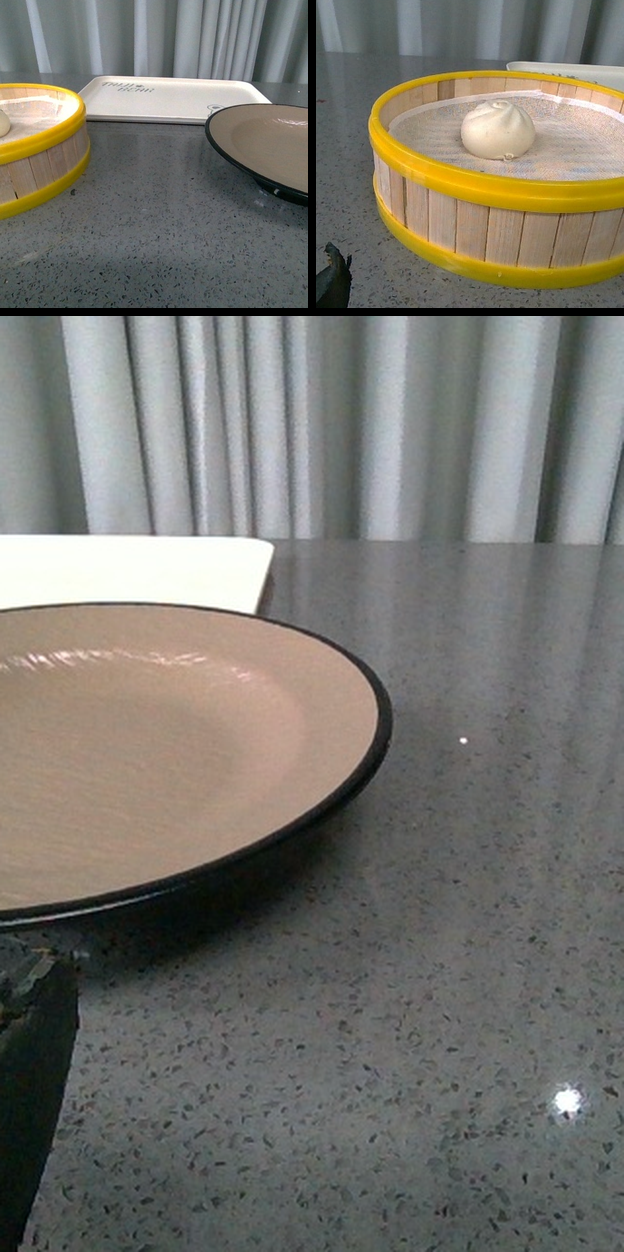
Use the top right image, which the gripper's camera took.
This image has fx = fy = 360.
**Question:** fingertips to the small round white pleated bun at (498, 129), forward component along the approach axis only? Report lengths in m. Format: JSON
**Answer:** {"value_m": 0.181}

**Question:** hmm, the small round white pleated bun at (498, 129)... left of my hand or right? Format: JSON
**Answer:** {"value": "right"}

